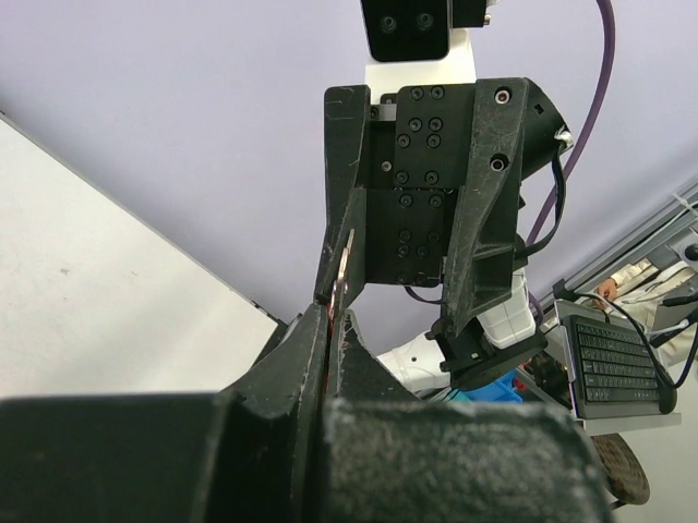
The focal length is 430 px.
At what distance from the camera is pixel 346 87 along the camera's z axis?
8.24 inches

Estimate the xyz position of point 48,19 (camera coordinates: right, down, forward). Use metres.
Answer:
(-0.499, -0.414, 0.710)

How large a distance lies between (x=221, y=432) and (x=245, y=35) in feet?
2.37

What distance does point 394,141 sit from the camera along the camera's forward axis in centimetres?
20.9

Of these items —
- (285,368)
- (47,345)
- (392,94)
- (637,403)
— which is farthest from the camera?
(637,403)

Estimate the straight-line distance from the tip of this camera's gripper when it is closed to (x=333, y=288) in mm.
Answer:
18

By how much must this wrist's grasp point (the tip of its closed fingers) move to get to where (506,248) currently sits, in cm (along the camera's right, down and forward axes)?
(7.7, -2.5, 4.3)

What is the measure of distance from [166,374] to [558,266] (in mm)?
628

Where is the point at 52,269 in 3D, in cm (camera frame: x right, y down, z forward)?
(-43.6, 0.5, 63.0)

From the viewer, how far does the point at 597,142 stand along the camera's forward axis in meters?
0.58

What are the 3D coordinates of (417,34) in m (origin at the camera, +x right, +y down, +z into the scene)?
(0.034, -0.113, 0.208)

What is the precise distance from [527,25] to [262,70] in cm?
38.1

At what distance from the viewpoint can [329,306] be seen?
0.499ft

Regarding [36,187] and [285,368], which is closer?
[285,368]

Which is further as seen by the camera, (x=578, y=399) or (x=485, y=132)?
(x=578, y=399)

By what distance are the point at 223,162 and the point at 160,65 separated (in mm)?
181

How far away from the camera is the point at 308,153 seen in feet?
2.30

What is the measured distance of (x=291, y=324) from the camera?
868 millimetres

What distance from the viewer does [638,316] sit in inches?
23.88

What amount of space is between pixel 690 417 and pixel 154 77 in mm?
2673

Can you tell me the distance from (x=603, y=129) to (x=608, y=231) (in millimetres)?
154

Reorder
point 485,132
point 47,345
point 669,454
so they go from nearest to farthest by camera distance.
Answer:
point 485,132, point 47,345, point 669,454

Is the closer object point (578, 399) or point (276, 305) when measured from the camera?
point (578, 399)

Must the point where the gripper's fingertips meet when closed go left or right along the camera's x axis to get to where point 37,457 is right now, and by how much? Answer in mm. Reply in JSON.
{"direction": "left", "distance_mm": 18}

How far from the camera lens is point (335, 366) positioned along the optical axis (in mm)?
91

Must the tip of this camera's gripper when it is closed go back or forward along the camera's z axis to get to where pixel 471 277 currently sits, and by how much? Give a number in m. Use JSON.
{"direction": "forward", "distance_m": 0.035}

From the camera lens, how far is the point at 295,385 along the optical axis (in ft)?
0.27
